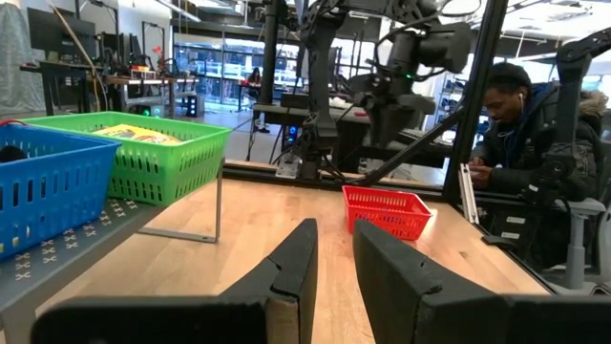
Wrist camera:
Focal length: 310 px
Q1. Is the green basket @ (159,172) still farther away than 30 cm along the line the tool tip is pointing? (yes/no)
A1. No.

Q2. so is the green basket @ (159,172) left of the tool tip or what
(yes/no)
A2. Yes.

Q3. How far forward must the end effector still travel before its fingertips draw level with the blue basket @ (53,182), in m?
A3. Close to 0.072 m.

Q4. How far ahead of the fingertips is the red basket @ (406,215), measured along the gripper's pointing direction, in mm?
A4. Close to 374 mm.

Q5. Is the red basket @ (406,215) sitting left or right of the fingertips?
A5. Right, that's it.

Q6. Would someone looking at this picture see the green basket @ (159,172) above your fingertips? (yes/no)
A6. Yes.

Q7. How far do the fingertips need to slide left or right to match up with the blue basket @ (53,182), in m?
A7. It comes to 0.161 m left.

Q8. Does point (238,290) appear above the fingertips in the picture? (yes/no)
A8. No.

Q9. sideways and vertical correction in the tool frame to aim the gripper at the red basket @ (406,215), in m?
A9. The in-plane displacement from the gripper axis to the red basket @ (406,215) amounts to 0.155 m right and 0.188 m down.

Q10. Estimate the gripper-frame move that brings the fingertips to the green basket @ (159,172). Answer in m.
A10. Move 0.131 m left, 0.028 m down and 0.138 m forward.

